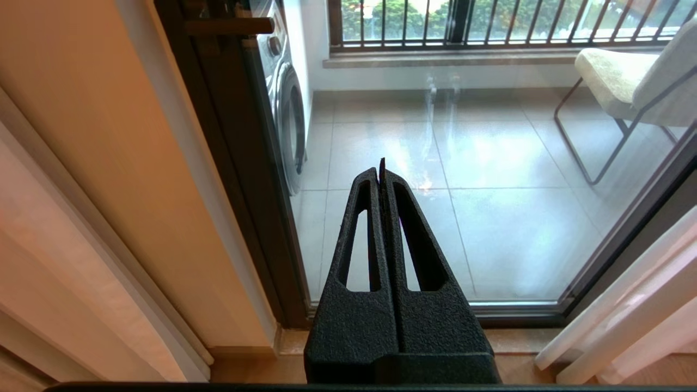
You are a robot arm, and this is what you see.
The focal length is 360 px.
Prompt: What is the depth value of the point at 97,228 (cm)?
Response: 62.0 cm.

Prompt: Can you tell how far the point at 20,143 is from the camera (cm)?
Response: 48.5 cm.

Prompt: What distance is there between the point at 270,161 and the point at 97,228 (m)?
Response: 0.326 m.

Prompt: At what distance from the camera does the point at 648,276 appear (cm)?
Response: 77.5 cm.

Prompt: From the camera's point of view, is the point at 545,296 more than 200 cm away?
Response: No.

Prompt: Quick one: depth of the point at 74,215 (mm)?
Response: 539 mm.

